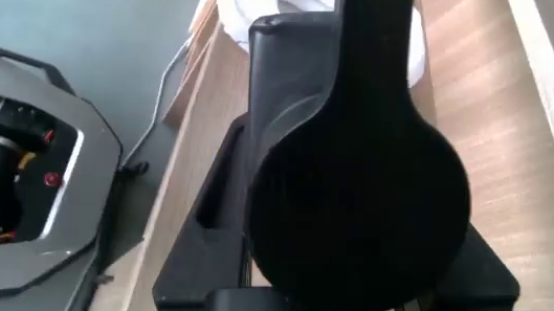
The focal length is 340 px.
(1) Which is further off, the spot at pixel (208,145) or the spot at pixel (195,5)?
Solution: The spot at pixel (195,5) is the more distant one.
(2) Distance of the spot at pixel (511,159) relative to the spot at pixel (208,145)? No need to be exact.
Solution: Roughly 47 cm.
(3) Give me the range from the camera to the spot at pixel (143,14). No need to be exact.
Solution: 127 cm.
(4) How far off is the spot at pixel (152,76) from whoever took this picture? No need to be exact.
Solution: Close to 120 cm.
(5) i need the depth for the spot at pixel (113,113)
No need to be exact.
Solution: Approximately 109 cm.
